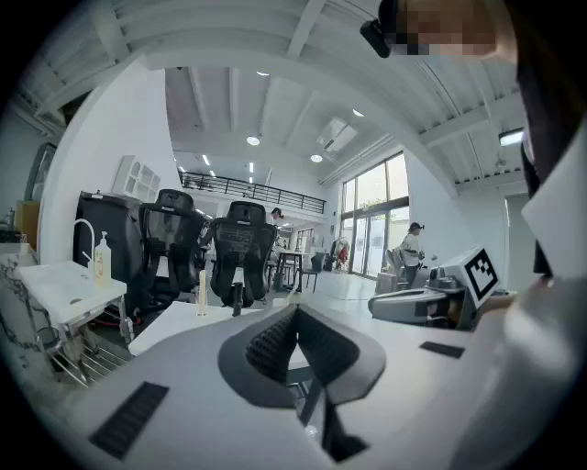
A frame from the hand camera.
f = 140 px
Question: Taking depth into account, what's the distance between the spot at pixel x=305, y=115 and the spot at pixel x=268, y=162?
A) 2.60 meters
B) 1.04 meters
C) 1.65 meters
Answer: A) 2.60 meters

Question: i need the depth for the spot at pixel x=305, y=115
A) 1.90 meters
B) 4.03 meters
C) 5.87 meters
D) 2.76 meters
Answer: B) 4.03 meters

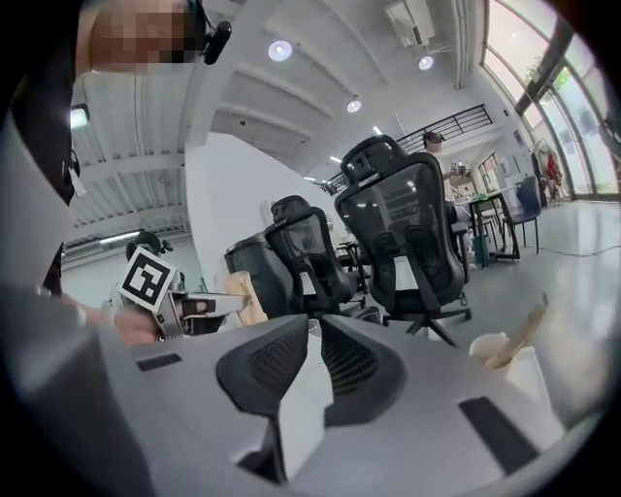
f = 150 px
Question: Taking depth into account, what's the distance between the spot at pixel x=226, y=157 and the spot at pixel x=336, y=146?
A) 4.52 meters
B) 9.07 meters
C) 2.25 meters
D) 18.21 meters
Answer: A) 4.52 meters

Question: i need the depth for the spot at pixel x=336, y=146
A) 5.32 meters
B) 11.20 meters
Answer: A) 5.32 meters

